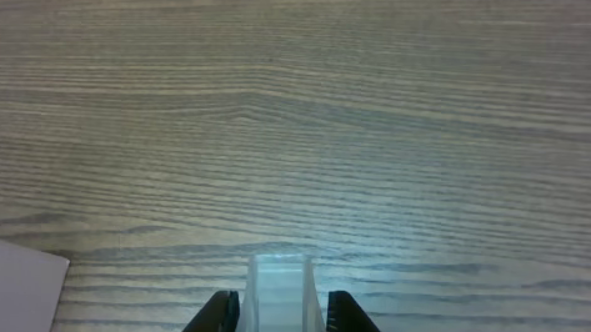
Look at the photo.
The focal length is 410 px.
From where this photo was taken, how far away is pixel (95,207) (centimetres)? Roughly 26.3 cm.
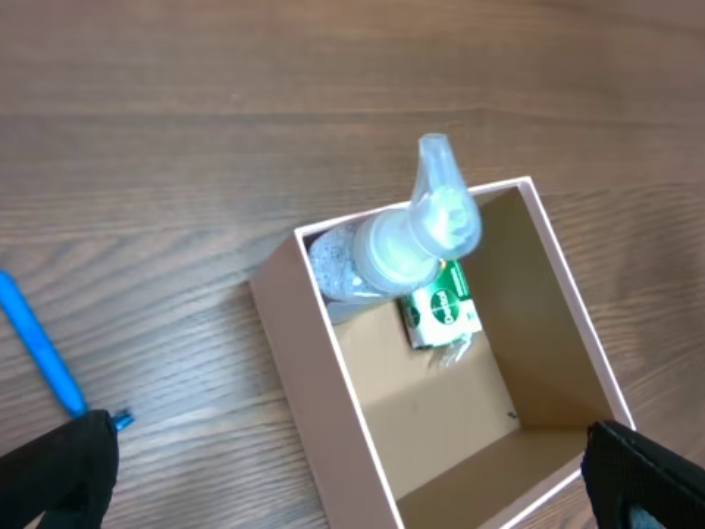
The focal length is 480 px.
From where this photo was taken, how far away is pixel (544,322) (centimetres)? Roughly 35.2 cm.
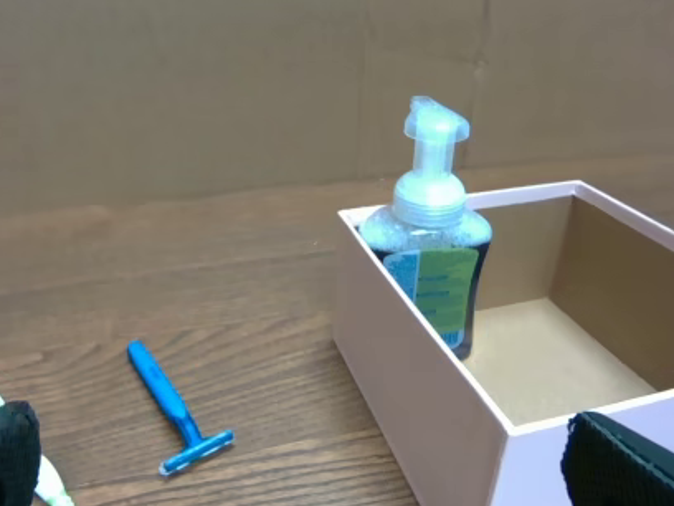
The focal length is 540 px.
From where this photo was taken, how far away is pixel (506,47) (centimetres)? Roughly 62.7 cm.
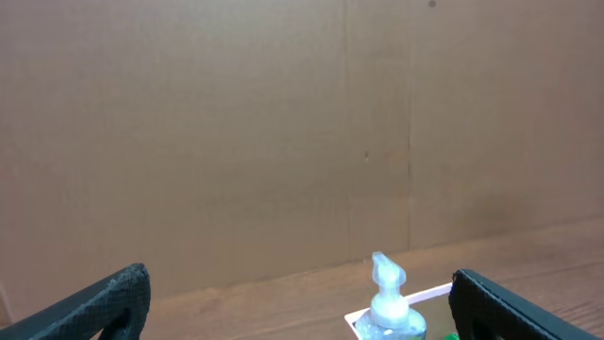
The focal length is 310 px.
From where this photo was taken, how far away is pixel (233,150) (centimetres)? Roughly 58.6 cm.
